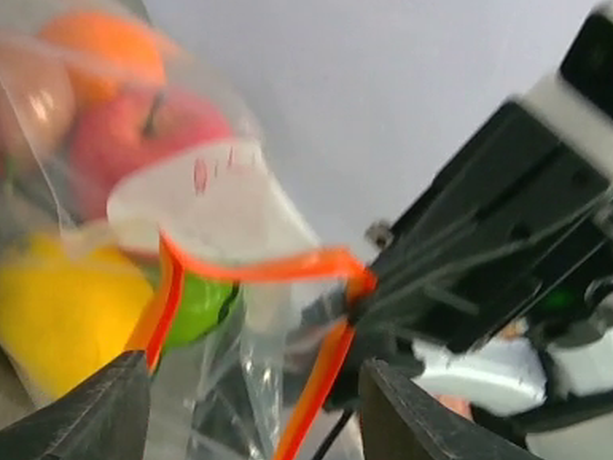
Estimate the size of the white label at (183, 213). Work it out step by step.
Actual size ≈ 5.8 cm
Edges: (118, 228), (283, 191)
Size in pixels = √((283 - 118)² + (228 - 191)²) = 169 px
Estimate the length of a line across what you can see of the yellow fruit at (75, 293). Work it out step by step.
Actual size ≈ 6.2 cm
Edges: (5, 349), (124, 255)
Size in pixels = √((124 - 5)² + (349 - 255)²) = 152 px
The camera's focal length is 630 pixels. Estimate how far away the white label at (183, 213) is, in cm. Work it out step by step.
Distance from the camera = focal length × actual size / size in pixels = 630 × 5.8 / 169 = 21.6 cm
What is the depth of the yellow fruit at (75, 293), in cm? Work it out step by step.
Distance from the camera = focal length × actual size / size in pixels = 630 × 6.2 / 152 = 25.7 cm
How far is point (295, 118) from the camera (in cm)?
71.1
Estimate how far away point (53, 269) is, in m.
0.242
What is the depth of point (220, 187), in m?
0.212
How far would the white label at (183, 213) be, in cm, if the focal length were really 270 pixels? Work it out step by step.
Distance from the camera = focal length × actual size / size in pixels = 270 × 5.8 / 169 = 9.3 cm
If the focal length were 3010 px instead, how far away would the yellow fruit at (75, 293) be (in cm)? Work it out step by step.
Distance from the camera = focal length × actual size / size in pixels = 3010 × 6.2 / 152 = 122.8 cm
